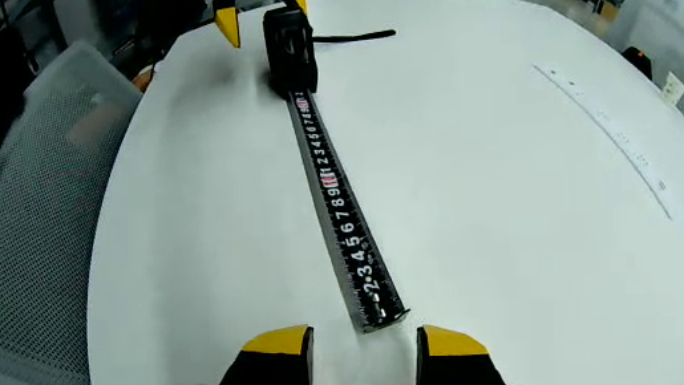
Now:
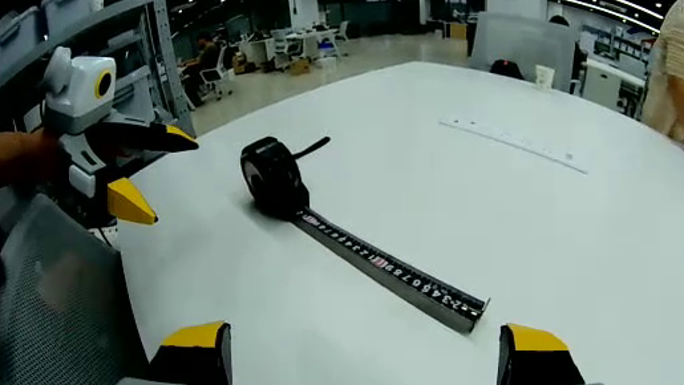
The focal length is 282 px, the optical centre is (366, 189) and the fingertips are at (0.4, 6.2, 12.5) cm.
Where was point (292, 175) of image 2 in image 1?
[296, 49]
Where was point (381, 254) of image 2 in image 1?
[339, 171]
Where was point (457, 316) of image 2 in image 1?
[355, 304]
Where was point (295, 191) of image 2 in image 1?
[300, 68]
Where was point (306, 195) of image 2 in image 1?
[313, 77]
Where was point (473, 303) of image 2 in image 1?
[390, 299]
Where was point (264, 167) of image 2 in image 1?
[271, 34]
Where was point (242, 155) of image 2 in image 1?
[264, 17]
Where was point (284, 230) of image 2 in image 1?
[275, 107]
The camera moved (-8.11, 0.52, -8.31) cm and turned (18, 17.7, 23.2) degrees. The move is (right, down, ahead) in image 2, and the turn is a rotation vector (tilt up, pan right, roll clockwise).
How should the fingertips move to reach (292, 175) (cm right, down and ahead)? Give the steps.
In image 1: (296, 49)
Lens distortion: noticeable, but triangulation still works here
Without the rotation = (296, 49) rotated by (-18, -17.7, -23.2) degrees = (167, 191)
Shift in x = 167 − 292 = -125 px
Pixels from centre = 167 − 366 = -199 px
Depth = (focal length × move right − pixels from centre × move ahead) / shift = (282 × (-8.11) − (-199) × (-8.31)) / (-125) = (-2287.02 − 1653.69) / (-125) = -3940.71 / (-125) = 31.5 cm
Right of the camera ≈ -8.5 cm
Down from the camera ≈ -1.6 cm
Offset = (right, down, depth) − fingertips = (-8.5, -1.6, 31.5) − (0.4, 6.2, 12.5) = (-8.9, -7.8, 19.0) cm
Between the fingers? no
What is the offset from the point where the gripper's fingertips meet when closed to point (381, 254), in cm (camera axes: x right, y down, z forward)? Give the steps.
In image 1: (339, 171)
Lens distortion: small
Without the rotation = (339, 171) rotated by (-18, -17.7, -23.2) degrees = (258, 295)
Shift in x = 258 − 381 = -123 px
Pixels from centre = 258 − 366 = -108 px
Depth = (focal length × move right − pixels from centre × move ahead) / shift = (282 × (-8.11) − (-108) × (-8.31)) / (-123) = (-2287.02 − 897.48) / (-123) = -3184.5 / (-123) = 25.9 cm
Right of the camera = (x − centre x) × depth / focal length = (381 − 366) × 25.9 / 282 = 1.4 cm
Down from the camera = (y − centre y) × depth / focal length = (254 − 189) × 25.9 / 282 = 6.0 cm
Offset = (right, down, depth) − fingertips = (1.4, 6.0, 25.9) − (0.4, 6.2, 12.5) = (1.0, -0.2, 13.4) cm
Between the fingers? no
